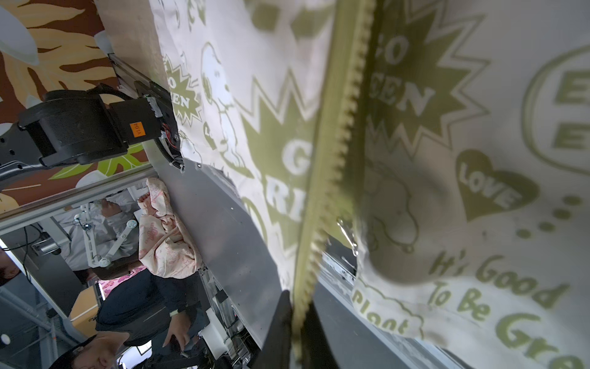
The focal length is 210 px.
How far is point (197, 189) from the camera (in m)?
0.391
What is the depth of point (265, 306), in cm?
37.8
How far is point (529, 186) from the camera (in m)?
0.070
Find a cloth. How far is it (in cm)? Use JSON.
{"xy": [169, 252], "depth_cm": 56.6}
